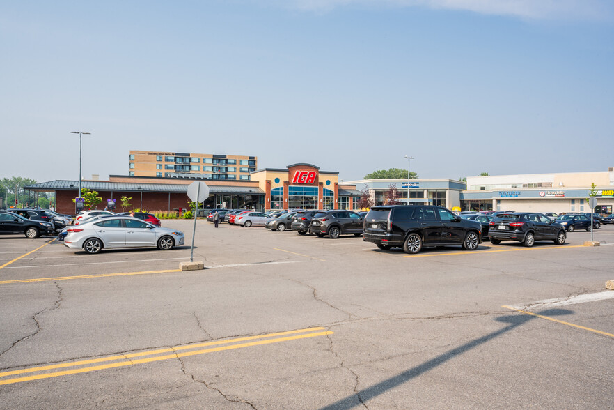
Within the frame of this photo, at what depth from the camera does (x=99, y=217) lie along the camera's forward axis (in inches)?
744

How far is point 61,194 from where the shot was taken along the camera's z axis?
2195 inches

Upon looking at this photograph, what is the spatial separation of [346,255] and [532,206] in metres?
71.2

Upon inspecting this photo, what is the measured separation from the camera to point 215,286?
930 cm

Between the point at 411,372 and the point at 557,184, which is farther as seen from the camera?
the point at 557,184

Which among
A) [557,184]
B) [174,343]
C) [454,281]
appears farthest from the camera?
[557,184]

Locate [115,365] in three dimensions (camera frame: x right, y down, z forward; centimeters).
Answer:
(-214, 180, 461)

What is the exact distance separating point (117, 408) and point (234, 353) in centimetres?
158

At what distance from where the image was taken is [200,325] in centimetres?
618

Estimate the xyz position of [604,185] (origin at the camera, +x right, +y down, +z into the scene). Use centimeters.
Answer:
(5209, -335, 7200)

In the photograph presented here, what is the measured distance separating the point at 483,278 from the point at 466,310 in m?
3.65

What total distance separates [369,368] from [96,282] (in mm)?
7926

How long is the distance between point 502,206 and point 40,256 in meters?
77.5

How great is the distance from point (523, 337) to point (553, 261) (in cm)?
979

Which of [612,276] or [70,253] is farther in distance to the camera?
[70,253]

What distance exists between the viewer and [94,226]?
637 inches

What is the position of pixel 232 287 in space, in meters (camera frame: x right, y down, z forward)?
(-1.66, 1.84, 9.20)

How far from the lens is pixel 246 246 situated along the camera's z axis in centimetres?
1936

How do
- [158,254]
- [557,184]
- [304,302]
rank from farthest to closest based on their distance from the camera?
[557,184]
[158,254]
[304,302]

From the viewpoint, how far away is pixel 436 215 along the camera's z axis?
16438 millimetres

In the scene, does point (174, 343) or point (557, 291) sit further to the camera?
point (557, 291)

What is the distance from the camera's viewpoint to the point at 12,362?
4703mm

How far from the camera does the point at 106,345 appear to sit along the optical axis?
5.29m
